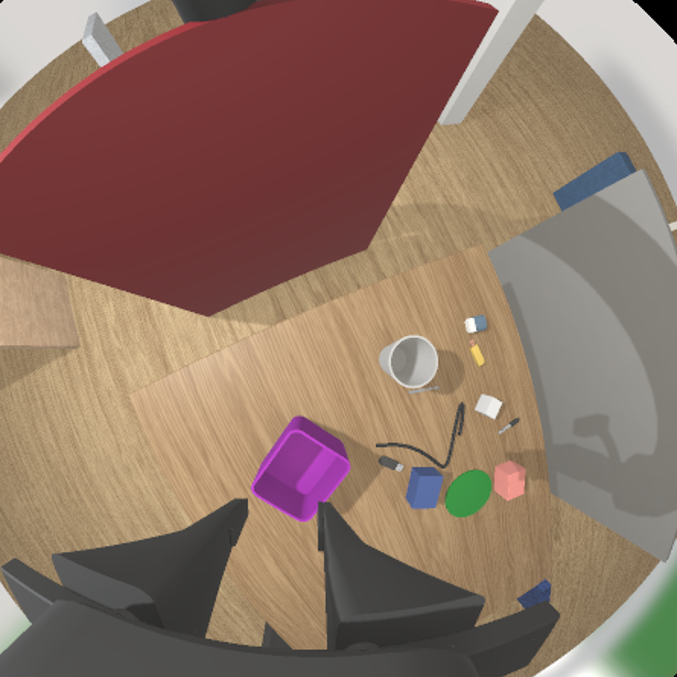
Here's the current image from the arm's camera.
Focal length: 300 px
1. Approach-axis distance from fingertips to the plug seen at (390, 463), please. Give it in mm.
Something like 368 mm.
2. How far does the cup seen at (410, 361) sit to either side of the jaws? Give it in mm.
162 mm to the right to line up with the cup seen at (410, 361).
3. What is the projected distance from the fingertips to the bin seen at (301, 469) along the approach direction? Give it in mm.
Roughly 372 mm ahead of the tips.
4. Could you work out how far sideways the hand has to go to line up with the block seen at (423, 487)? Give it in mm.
For the block seen at (423, 487): 190 mm to the right.
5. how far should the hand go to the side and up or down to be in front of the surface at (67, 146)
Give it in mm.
Shift it 252 mm to the left and 278 mm up.
